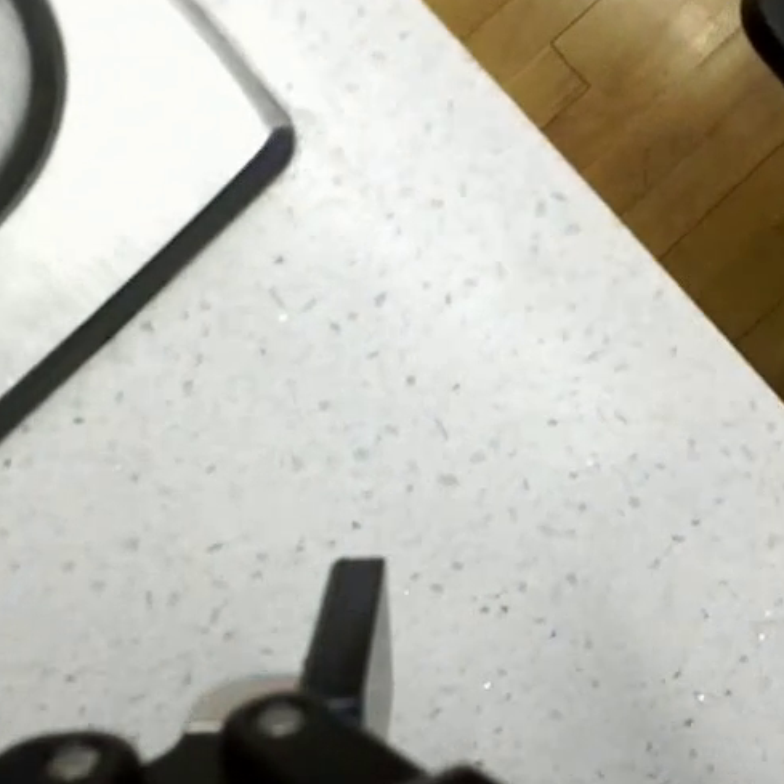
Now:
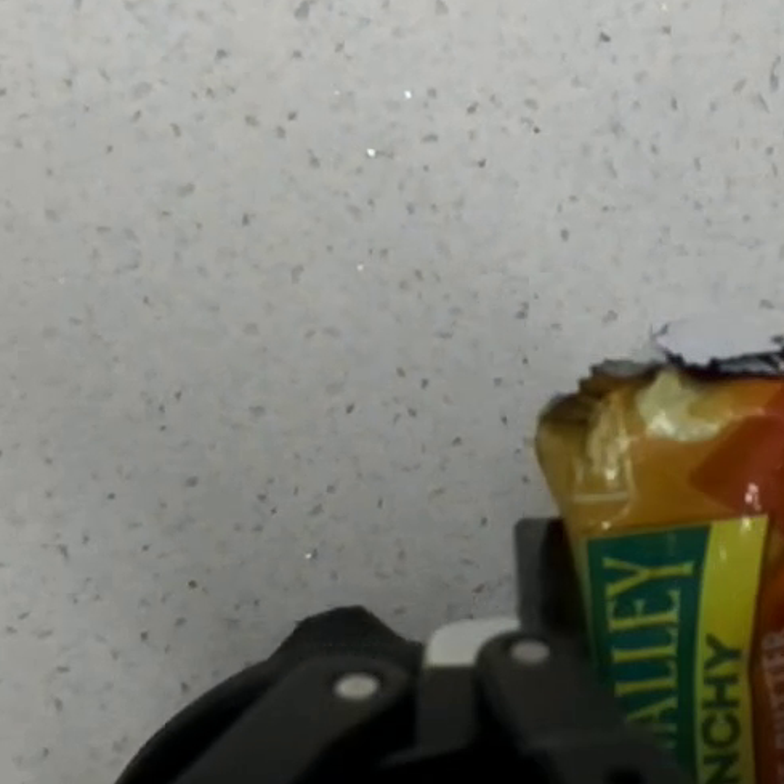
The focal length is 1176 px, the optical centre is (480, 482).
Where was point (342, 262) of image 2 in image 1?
out of view
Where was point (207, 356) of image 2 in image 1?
out of view
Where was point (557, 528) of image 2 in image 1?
on the gripper
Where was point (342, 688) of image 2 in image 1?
on the gripper
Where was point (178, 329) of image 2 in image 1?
out of view
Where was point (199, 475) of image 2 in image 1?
out of view
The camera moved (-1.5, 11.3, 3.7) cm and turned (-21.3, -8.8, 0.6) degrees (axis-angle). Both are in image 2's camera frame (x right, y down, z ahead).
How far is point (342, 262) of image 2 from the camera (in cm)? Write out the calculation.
Same point in image 1: out of view, so can't triangulate
Estimated depth ≈ 26.1 cm
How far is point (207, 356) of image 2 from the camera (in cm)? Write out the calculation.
Same point in image 1: out of view, so can't triangulate
Estimated depth ≈ 26.6 cm
